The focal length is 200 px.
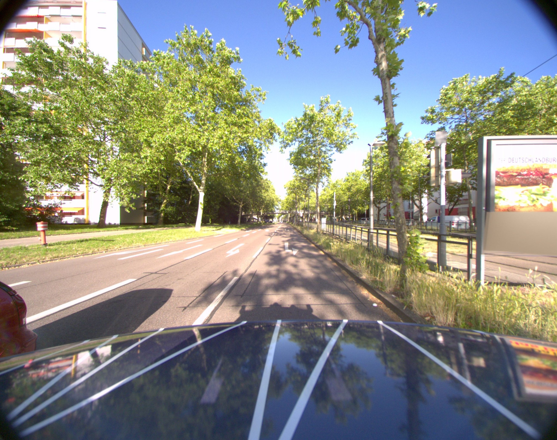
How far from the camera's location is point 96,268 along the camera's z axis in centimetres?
760

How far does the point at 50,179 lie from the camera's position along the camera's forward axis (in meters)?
14.2

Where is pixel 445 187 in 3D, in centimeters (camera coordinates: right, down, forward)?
(463, -98, 546)

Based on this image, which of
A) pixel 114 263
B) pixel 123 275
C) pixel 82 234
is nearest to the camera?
pixel 123 275

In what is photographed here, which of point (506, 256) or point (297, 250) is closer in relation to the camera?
point (506, 256)

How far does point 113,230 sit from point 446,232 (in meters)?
25.3

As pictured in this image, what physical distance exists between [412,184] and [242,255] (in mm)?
7583

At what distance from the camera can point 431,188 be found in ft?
19.0

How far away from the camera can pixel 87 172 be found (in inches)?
622

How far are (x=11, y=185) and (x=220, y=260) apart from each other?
57.5 ft

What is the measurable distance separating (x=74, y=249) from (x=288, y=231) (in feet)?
65.8

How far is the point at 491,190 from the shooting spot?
3170mm

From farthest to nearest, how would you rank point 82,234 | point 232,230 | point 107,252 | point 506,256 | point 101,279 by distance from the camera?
point 232,230 → point 82,234 → point 107,252 → point 101,279 → point 506,256

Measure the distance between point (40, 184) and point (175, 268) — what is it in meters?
16.9

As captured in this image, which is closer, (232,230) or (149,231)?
(149,231)

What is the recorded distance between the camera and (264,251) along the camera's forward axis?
10661 millimetres

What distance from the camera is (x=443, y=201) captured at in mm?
5478

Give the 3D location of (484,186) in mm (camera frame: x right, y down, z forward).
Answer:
(3389, -595, 3229)

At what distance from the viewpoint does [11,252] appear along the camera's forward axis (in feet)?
28.6

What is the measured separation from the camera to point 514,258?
318cm

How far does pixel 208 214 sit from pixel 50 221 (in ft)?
92.9

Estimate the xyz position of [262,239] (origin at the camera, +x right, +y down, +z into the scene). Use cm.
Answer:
(-150, 154, 1724)
